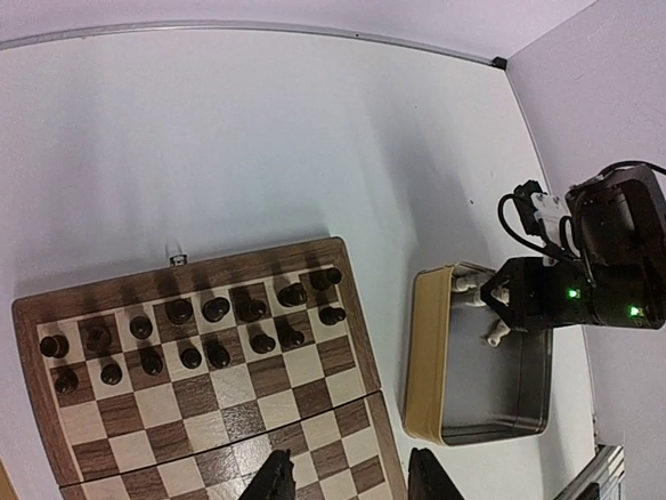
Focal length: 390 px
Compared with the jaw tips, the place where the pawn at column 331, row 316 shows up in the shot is higher.
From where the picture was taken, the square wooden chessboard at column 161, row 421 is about 0.25 m away.
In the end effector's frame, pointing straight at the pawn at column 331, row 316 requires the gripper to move down.
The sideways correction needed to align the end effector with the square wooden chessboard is 0.14 m to the left.
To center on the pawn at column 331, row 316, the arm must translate left.
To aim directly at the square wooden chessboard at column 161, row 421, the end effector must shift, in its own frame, down.
